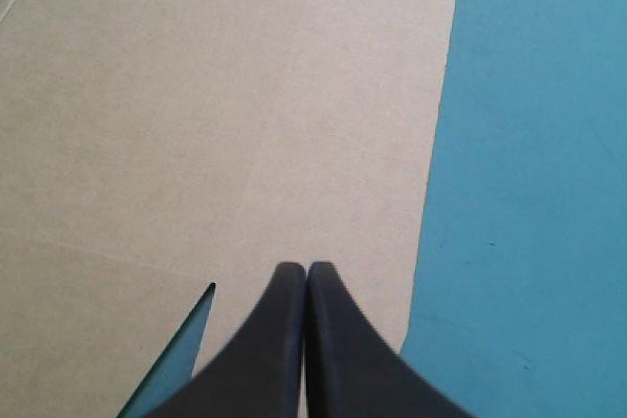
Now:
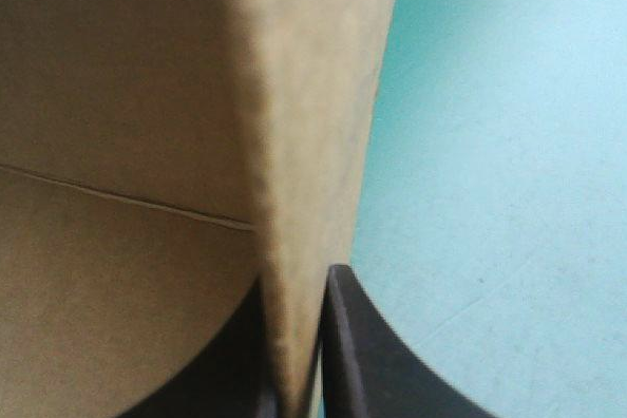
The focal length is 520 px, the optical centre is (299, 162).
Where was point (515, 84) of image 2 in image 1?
out of view
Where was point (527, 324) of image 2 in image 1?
out of view
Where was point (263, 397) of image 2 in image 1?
on the gripper
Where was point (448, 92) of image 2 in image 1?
out of view
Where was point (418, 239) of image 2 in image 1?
out of view
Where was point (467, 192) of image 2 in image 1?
out of view
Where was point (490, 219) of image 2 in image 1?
out of view
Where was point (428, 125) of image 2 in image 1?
out of view
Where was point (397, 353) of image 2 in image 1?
on the gripper
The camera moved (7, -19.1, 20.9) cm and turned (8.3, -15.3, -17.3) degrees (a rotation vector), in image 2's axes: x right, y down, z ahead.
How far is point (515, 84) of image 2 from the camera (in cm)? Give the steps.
Same point in image 1: out of view, so can't triangulate
Depth ≈ 27.3 cm
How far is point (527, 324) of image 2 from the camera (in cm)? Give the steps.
Same point in image 1: out of view, so can't triangulate
Depth ≈ 20.5 cm
